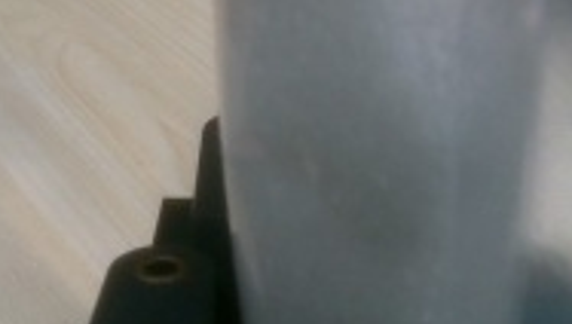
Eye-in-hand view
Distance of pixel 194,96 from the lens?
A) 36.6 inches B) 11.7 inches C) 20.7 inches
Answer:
B)
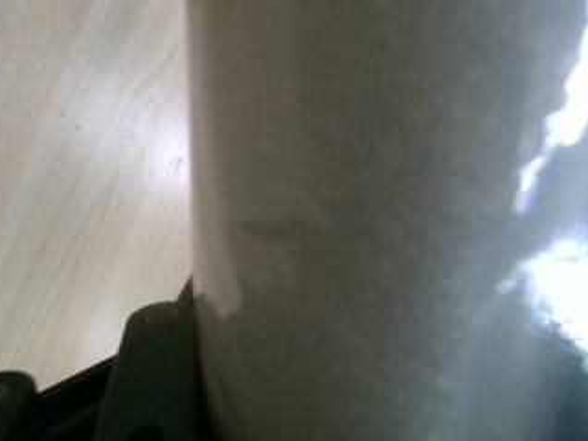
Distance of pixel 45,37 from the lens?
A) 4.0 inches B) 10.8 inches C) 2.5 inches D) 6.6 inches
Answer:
D)
